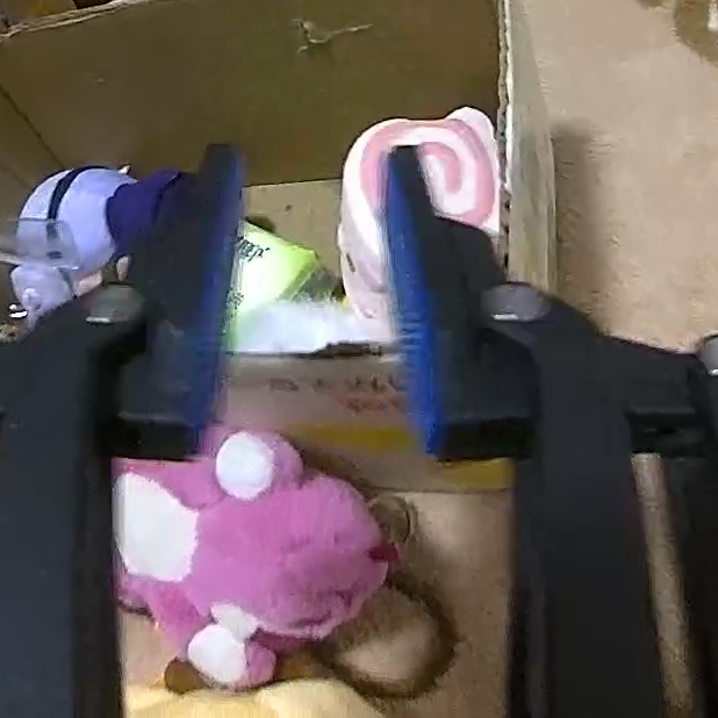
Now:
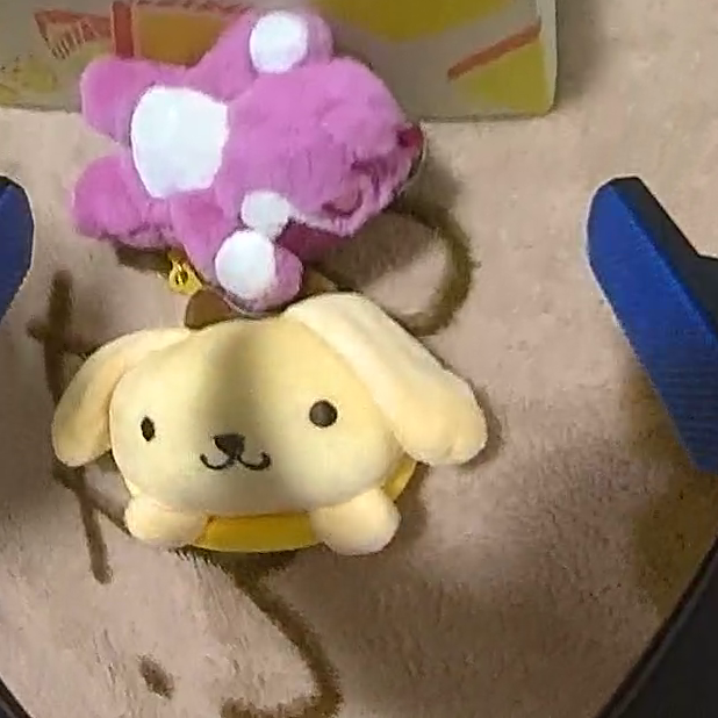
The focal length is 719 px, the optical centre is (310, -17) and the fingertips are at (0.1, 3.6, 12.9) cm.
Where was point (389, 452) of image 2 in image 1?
out of view
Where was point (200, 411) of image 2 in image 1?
out of view
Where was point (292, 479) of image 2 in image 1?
out of view
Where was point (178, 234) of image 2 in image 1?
[153, 617]
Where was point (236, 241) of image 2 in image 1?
[208, 634]
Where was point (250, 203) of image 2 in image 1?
[220, 610]
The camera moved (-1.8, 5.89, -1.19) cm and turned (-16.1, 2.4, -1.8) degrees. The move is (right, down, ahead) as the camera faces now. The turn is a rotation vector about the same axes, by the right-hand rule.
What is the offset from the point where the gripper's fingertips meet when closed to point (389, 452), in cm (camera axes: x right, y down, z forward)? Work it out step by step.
In image 1: out of view, so can't triangulate
Depth: about 13.9 cm
Right of the camera: about 1.8 cm
Down from the camera: about 10.8 cm
Offset = (right, down, depth) - fingertips = (1.8, 10.8, 13.9) - (0.1, 3.6, 12.9) = (1.7, 7.2, 1.0) cm
Between the fingers? no
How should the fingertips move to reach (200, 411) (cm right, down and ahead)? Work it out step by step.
In image 1: out of view, so can't triangulate
Depth: about 14.9 cm
Right of the camera: about -2.7 cm
Down from the camera: about 10.3 cm
Offset = (right, down, depth) - fingertips = (-2.7, 10.3, 14.9) - (0.1, 3.6, 12.9) = (-2.8, 6.7, 2.0) cm
Between the fingers? no
